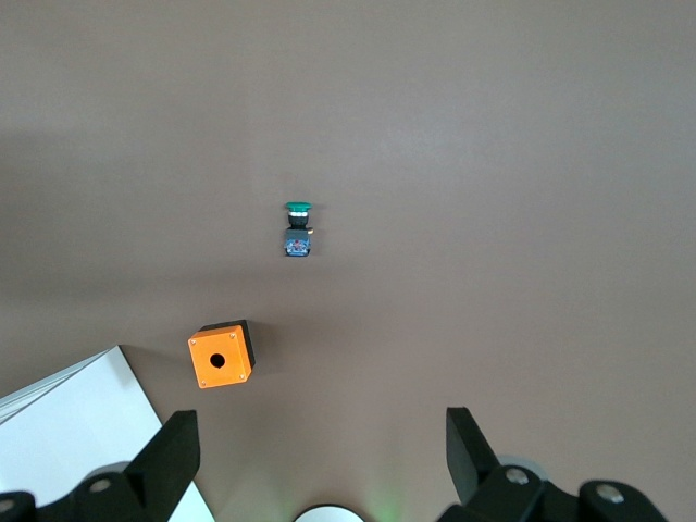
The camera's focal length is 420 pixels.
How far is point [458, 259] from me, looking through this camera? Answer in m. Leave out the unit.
0.650
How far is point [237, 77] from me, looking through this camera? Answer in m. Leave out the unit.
0.605
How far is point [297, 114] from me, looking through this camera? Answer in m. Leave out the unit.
0.614
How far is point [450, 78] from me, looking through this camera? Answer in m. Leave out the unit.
0.605
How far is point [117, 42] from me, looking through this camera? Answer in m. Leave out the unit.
0.598
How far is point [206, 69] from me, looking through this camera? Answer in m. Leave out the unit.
0.604
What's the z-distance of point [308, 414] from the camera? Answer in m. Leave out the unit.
0.695
